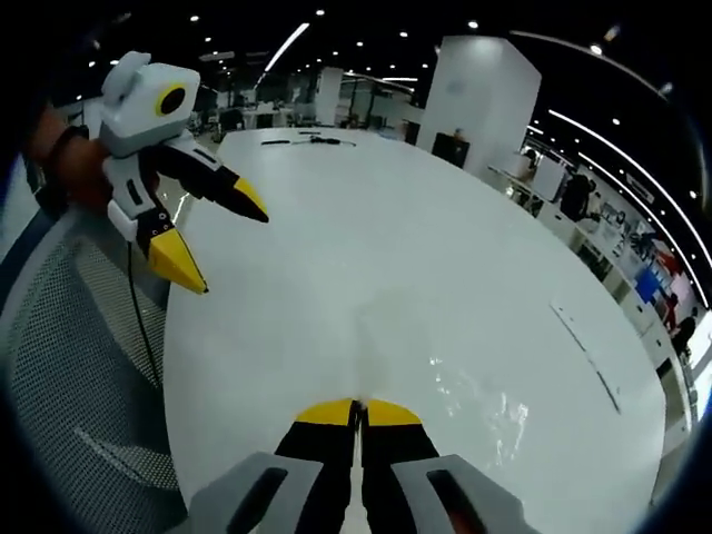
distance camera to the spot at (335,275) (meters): 0.283
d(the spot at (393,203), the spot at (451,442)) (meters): 0.452
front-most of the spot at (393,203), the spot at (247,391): spot at (247,391)
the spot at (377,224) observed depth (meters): 0.397
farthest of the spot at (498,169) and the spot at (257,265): spot at (498,169)
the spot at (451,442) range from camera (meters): 0.158
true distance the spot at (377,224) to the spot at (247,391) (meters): 0.327
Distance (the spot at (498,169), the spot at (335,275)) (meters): 2.558
